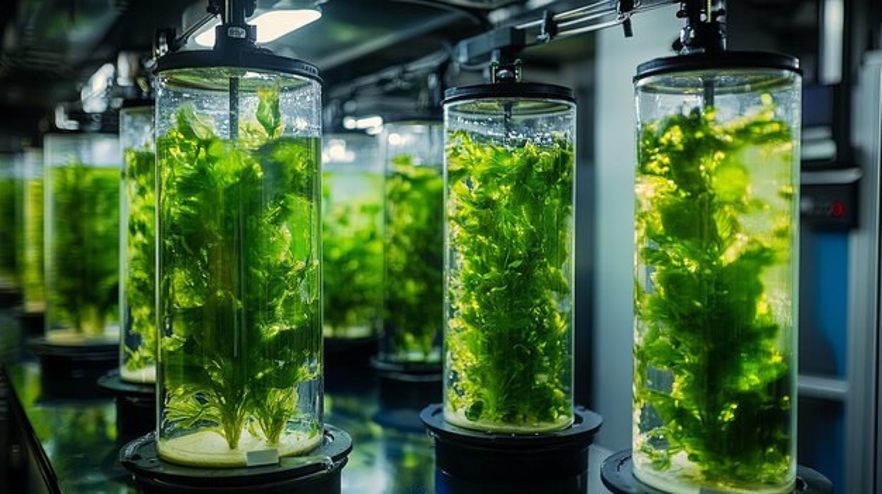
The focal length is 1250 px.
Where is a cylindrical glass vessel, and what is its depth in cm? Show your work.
Pixel: (238, 258)
Endpoints: (238, 463), (250, 55)
Span in the image = sqrt((250 - 238)^2 + (463 - 55)^2) = 408 px
Real span: about 57.4 cm
Depth = focal length * real span / span in the image = 1250 * 57.4 / 408 = 175.9 cm
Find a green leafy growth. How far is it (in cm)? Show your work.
Pixel: (713, 296)
Endpoints: (707, 107), (722, 484)
Span in the image = sqrt((722 - 707)^2 + (484 - 107)^2) = 377 px
Real span: about 48.6 cm
Depth = focal length * real span / span in the image = 1250 * 48.6 / 377 = 161.1 cm
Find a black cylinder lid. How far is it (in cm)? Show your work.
Pixel: (237, 61)
Endpoints: (159, 58), (317, 69)
Span in the image = sqrt((317 - 159)^2 + (69 - 58)^2) = 158 px
Real span: about 21.9 cm
Depth = focal length * real span / span in the image = 1250 * 21.9 / 158 = 173.3 cm
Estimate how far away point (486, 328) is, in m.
1.932
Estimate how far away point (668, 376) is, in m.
1.652
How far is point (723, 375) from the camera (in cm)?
160.0
